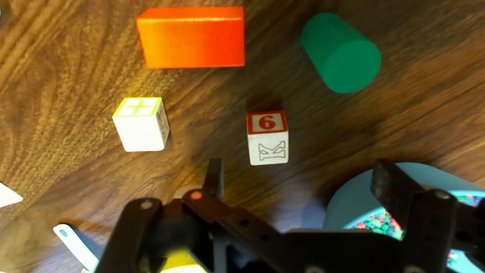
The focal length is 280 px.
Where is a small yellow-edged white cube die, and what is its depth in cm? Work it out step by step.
Position in the image: (140, 120)
Edge pixels: (140, 97), (142, 151)
Size in the image = sqrt((142 - 140)^2 + (151 - 97)^2) = 54 px
Real size: about 4.0 cm
Depth = focal length * real size / size in the image = 280 * 4.0 / 54 = 20.7 cm
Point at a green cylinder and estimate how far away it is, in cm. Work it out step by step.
Position in the image: (344, 54)
Edge pixels: (321, 76), (355, 30)
Size in the image = sqrt((355 - 321)^2 + (76 - 30)^2) = 57 px
Real size: about 2.9 cm
Depth = focal length * real size / size in the image = 280 * 2.9 / 57 = 14.2 cm
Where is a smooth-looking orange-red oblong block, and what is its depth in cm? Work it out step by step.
Position in the image: (191, 36)
Edge pixels: (140, 38), (243, 36)
Size in the image = sqrt((243 - 140)^2 + (38 - 36)^2) = 103 px
Real size: about 5.9 cm
Depth = focal length * real size / size in the image = 280 * 5.9 / 103 = 16.0 cm
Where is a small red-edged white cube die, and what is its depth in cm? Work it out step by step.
Position in the image: (266, 123)
Edge pixels: (265, 112), (270, 164)
Size in the image = sqrt((270 - 265)^2 + (164 - 112)^2) = 52 px
Real size: about 4.0 cm
Depth = focal length * real size / size in the image = 280 * 4.0 / 52 = 21.5 cm
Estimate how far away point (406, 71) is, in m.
0.205
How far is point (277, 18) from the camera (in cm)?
18.1
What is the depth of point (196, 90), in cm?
21.0
